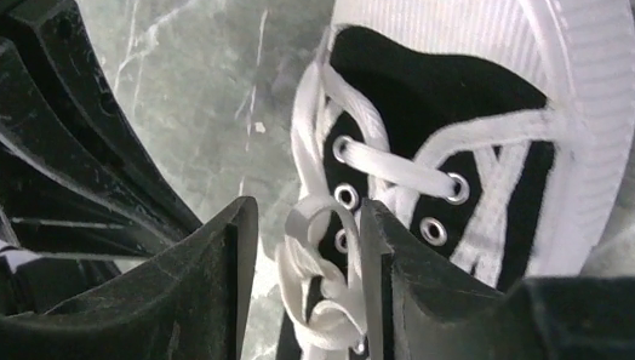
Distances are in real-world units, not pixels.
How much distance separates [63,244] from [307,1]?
0.148 metres

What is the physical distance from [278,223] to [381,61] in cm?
15.4

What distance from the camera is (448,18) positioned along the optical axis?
0.449ft

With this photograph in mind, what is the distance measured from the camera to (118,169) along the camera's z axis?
0.665 feet

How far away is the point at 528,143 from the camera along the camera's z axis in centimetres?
13.2

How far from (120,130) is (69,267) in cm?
40.5

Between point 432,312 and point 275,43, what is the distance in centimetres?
20.8

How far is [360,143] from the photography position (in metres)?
0.165

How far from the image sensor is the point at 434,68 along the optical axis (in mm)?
145

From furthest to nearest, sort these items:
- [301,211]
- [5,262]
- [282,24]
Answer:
[5,262], [282,24], [301,211]

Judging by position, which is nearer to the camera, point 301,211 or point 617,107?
point 617,107

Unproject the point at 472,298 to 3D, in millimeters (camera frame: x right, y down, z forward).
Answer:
(23, 17, 77)

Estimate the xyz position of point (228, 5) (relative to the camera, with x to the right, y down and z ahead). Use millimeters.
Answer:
(-47, -93, 275)

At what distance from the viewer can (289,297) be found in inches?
6.66

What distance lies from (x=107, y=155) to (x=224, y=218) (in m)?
0.094

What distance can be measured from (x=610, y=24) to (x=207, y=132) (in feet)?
0.797

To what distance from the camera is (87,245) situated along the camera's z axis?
22.6 cm

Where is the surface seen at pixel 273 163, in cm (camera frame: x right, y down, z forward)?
(-2.4, -0.9, 28.3)

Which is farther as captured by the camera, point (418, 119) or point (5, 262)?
point (5, 262)

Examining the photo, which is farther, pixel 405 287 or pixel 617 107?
pixel 617 107

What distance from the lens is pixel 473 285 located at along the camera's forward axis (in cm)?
8.5

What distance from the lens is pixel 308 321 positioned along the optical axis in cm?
16.6

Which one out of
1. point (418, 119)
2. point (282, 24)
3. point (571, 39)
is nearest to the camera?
point (571, 39)
